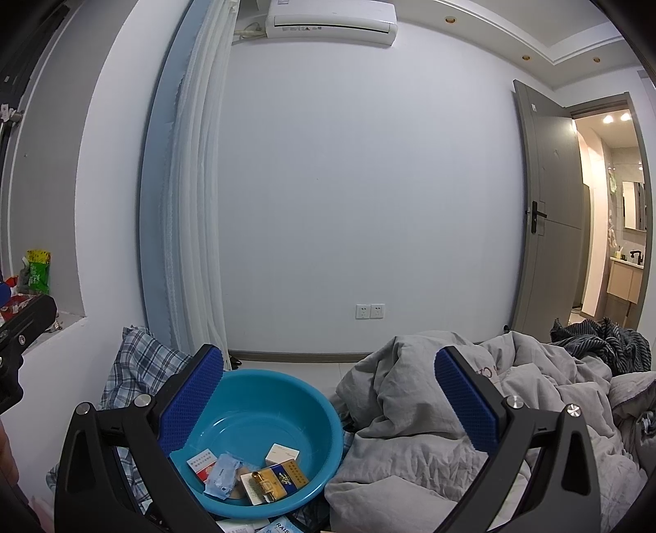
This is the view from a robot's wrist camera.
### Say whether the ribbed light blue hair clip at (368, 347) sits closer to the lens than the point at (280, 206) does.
not in frame

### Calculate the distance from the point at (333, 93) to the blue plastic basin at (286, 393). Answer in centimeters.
147.3 cm

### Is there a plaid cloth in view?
yes

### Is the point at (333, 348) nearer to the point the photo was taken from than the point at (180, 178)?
no

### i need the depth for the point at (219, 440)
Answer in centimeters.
40.9 cm

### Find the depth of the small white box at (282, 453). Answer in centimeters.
35.9 cm

